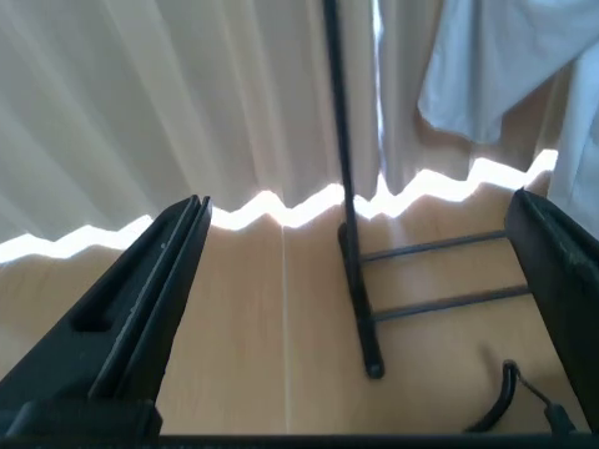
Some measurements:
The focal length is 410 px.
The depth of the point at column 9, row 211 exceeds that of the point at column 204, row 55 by 0.282 m.
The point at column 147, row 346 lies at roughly 0.104 m from the camera.
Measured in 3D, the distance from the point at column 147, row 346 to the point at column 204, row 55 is 0.768 m.
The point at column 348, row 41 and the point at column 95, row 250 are 0.846 m apart.
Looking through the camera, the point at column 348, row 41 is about 0.747 m away.
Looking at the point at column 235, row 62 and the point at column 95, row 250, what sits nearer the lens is the point at column 235, row 62.
